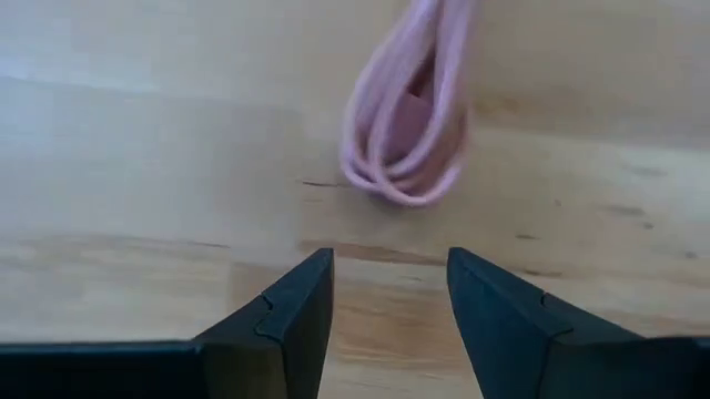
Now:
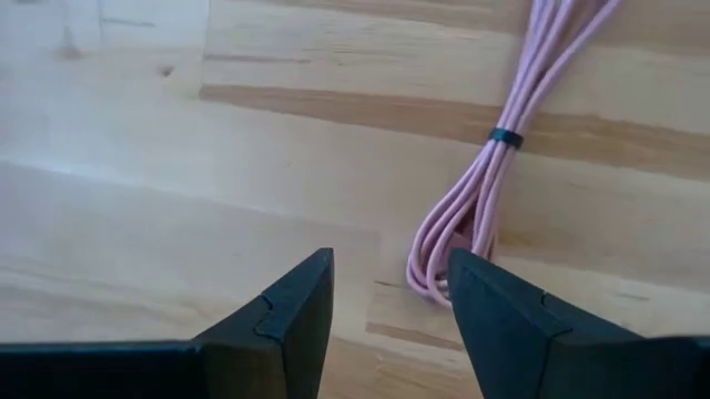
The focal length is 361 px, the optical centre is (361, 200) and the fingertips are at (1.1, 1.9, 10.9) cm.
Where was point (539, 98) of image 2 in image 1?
out of view
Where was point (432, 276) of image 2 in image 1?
[378, 163]
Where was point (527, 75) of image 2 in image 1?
out of view
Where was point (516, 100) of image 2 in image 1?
out of view
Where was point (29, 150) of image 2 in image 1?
out of view
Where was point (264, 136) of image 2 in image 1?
out of view
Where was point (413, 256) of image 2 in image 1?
[348, 137]
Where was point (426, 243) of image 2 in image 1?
[366, 111]
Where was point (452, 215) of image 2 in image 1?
[398, 74]
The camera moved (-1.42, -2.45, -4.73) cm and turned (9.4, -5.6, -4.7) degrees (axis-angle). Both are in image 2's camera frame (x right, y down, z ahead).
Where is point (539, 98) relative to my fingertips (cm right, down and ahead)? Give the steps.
Match in image 1: out of view, so can't triangulate
Estimated depth ≈ 13.5 cm
Right of the camera = (x − centre x) × depth ÷ focal length = (539 − 361) × 13.5 ÷ 361 = 6.7 cm
Down from the camera = (y − centre y) × depth ÷ focal length = (98 − 200) × 13.5 ÷ 361 = -3.8 cm
From the fingertips = (right, down, depth) − fingertips = (6.7, -3.8, 13.5) − (1.1, 1.9, 10.9) = (5.6, -5.7, 2.6) cm
Between the fingers? no
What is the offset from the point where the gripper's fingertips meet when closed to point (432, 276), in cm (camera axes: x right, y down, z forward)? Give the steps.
Match in image 1: (378, 163)
Lens distortion: small
Without the rotation = (378, 163) rotated by (-9.4, 5.6, 4.7) degrees = (414, 225)
Shift in y = 225 − 276 = -51 px
Pixels from centre = 225 − 200 = 25 px
Depth = (focal length × move down − pixels from centre × move ahead) ÷ shift = (361 × (-2.45) − 25 × (-4.73)) ÷ (-51) = (-884.45 − (-118.25)) ÷ (-51) = -766.2 ÷ (-51) = 15.0 cm
Right of the camera = (x − centre x) × depth ÷ focal length = (432 − 361) × 15.0 ÷ 361 = 3.0 cm
Down from the camera = (y − centre y) × depth ÷ focal length = (276 − 200) × 15.0 ÷ 361 = 3.2 cm
From the fingertips = (right, down, depth) − fingertips = (3.0, 3.2, 15.0) − (1.1, 1.9, 10.9) = (1.9, 1.3, 4.1) cm
Between the fingers? no
